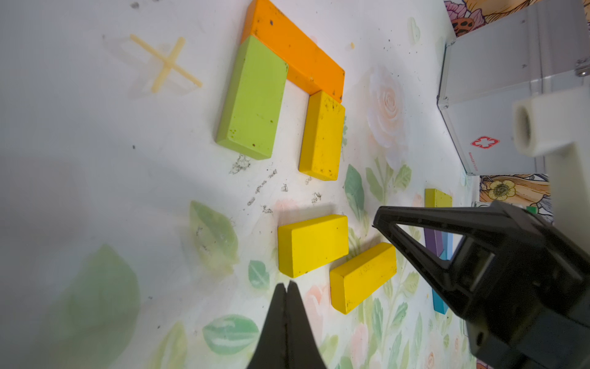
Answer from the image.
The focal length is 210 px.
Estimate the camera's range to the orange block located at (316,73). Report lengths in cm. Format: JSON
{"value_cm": 15.2}
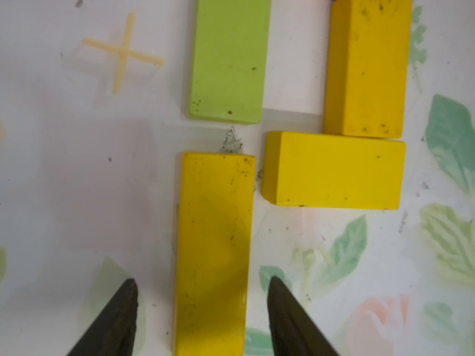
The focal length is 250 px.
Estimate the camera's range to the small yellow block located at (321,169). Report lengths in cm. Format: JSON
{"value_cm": 10.7}
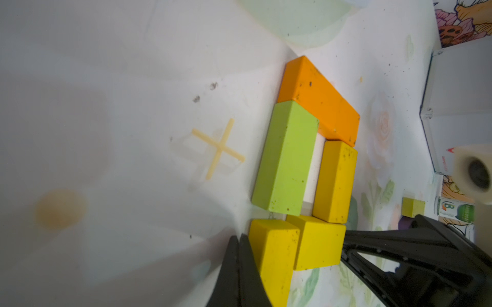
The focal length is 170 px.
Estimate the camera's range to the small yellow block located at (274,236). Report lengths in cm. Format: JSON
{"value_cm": 9.6}
